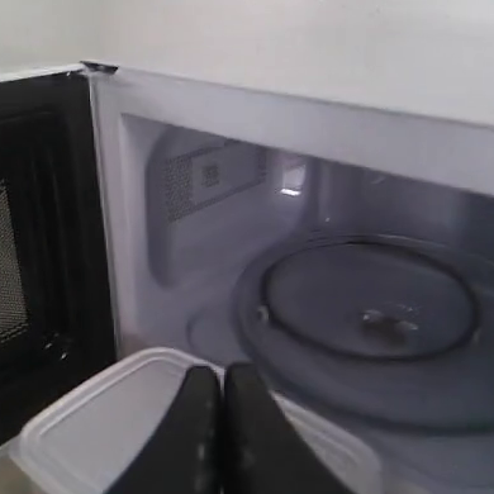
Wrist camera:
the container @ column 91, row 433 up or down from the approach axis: down
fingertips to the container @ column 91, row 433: 26 centimeters
